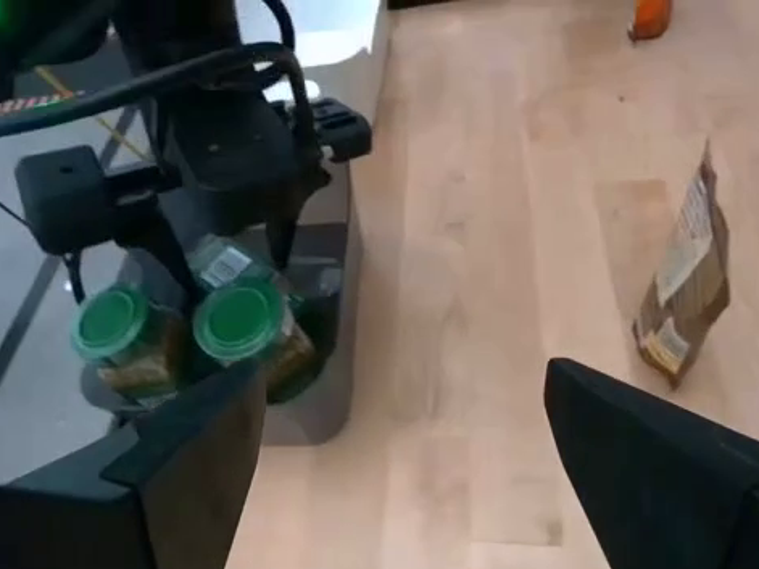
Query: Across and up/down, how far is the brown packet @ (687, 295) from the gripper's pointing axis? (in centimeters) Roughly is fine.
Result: Aligning the claw with the brown packet @ (687, 295) in the gripper's own frame takes 14 centimeters to the right and 3 centimeters down.
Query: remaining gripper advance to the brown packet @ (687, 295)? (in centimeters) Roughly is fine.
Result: 13 centimeters in the pointing direction.
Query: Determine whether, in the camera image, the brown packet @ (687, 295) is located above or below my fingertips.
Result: In the camera image, the brown packet @ (687, 295) is above the fingertips.
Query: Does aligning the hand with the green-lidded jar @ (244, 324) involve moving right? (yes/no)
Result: no
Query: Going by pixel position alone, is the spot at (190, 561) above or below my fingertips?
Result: In the frame, the spot at (190, 561) is below the fingertips.
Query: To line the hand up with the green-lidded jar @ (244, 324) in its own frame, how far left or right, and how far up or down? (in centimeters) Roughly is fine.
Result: Go 6 centimeters to the left and 4 centimeters down.
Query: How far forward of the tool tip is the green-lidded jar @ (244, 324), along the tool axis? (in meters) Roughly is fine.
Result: The green-lidded jar @ (244, 324) is 0.13 meters ahead.
